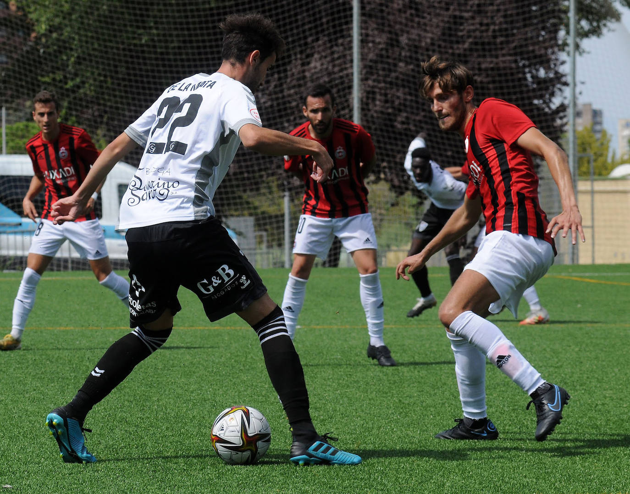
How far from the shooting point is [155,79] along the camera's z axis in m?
40.9

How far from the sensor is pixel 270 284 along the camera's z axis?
25.1m

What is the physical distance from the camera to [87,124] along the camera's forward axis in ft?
136

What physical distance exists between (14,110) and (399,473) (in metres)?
37.2

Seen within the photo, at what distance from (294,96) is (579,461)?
110 feet

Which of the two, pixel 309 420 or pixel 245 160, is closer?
pixel 309 420

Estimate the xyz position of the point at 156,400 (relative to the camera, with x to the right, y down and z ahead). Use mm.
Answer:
(-963, 928, 9562)

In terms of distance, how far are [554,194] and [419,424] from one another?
32626 millimetres

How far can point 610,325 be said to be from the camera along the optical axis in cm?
1702

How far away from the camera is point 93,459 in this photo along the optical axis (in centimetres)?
693

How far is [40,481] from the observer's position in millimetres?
6340

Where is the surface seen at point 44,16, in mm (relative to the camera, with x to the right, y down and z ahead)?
(-7180, -6116, 41844)

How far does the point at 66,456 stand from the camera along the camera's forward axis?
22.4 ft

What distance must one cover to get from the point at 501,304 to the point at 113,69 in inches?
1325

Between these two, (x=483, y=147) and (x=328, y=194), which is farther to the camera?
(x=328, y=194)

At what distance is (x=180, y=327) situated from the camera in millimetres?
16719

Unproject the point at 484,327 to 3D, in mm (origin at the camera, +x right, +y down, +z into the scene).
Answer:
(774, 368, 7191)

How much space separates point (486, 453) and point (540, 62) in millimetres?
33030

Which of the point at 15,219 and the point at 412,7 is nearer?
the point at 15,219

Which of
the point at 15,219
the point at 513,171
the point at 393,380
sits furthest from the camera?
the point at 15,219

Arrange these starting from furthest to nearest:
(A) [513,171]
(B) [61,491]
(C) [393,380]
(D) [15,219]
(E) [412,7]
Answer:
(E) [412,7] > (D) [15,219] > (C) [393,380] > (A) [513,171] > (B) [61,491]

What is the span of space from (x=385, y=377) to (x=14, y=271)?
66.4 ft

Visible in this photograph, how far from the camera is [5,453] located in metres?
7.20
